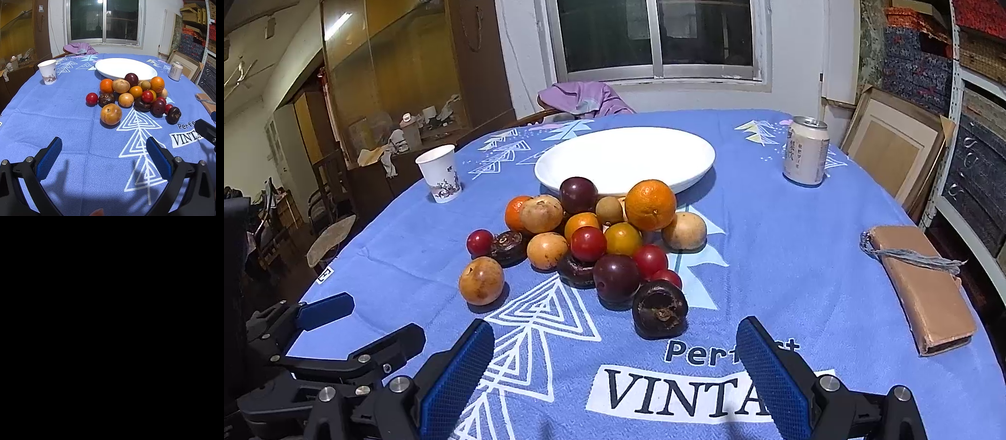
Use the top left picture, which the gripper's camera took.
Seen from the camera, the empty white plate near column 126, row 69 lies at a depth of 44.0 cm.
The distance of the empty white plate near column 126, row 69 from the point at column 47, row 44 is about 132.2 cm.
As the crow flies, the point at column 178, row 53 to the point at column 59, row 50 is 181.8 cm.
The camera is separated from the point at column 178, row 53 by 112.8 cm.
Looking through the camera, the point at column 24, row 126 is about 18.9 cm away.
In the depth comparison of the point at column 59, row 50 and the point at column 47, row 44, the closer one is the point at column 47, row 44.
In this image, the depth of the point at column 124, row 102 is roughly 24.9 cm.
